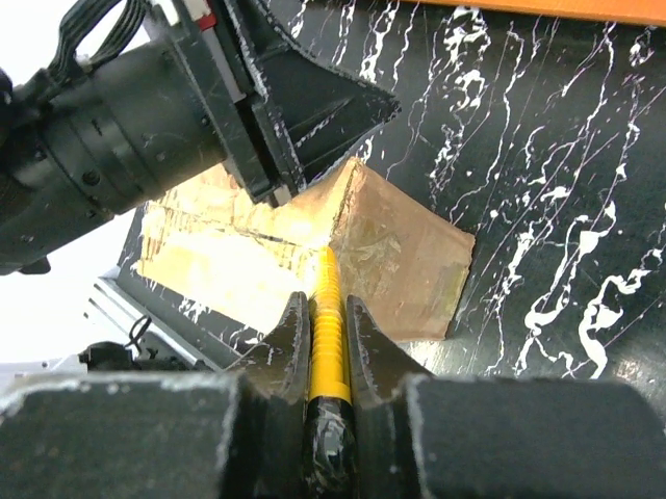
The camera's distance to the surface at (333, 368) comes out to 0.100 m.
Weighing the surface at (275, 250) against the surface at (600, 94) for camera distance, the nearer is the surface at (275, 250).
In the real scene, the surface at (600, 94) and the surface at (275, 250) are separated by 0.314 m, point to point.
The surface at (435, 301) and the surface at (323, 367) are 0.251 m apart.
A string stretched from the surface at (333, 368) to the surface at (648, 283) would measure 0.312 m.
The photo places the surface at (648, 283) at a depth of 0.304 m.
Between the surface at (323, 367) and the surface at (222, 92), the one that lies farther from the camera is the surface at (222, 92).
